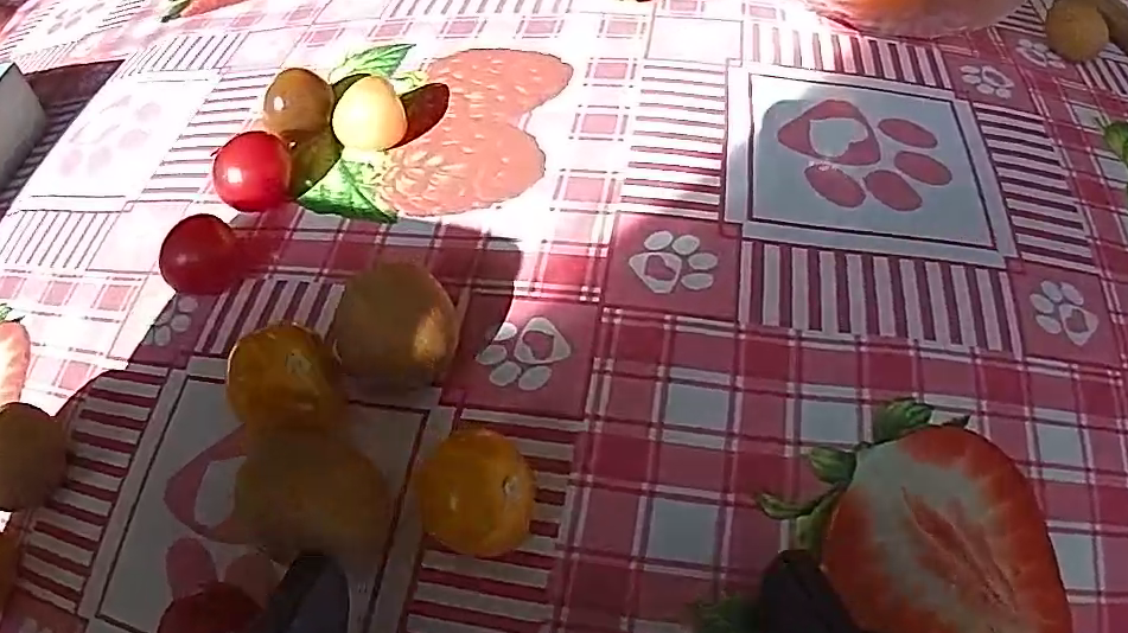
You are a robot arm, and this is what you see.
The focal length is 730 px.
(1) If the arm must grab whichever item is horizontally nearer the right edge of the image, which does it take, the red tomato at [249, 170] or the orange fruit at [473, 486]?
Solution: the orange fruit
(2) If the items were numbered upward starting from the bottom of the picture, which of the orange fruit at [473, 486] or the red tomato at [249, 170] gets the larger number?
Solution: the red tomato
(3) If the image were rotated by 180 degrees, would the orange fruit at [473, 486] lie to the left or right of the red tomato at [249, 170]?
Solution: left
